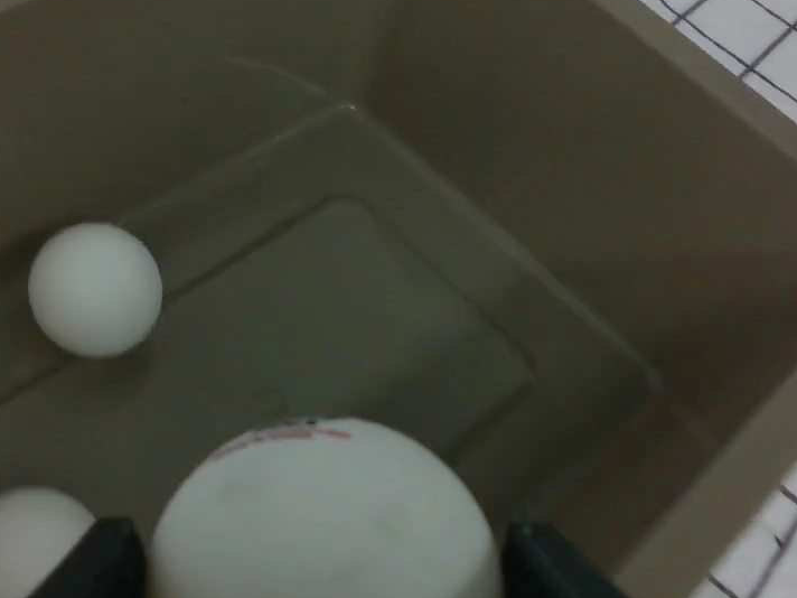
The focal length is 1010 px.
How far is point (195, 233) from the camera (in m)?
0.360
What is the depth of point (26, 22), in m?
0.271
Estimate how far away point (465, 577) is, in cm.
10.6
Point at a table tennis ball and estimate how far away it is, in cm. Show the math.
Location: (324, 575)
Edge pixels: (149, 577), (499, 577)
Span in the image = 499 - 149 = 350 px
Physical span ~ 3.8 cm
Distance from the camera = focal length * physical span / span in the image = 1010 * 3.8 / 350 = 11.0 cm
